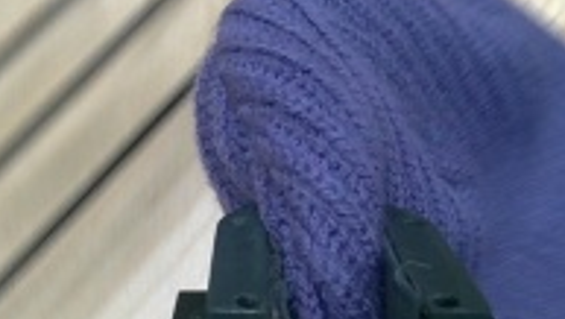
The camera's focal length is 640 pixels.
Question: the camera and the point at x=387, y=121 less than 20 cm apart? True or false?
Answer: True.

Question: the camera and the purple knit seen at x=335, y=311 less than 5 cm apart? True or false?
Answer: False.

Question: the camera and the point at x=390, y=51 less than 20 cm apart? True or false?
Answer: True.

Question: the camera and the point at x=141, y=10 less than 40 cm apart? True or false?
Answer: True.

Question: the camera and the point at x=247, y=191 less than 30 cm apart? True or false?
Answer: True.

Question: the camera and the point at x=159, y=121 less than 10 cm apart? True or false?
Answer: False.

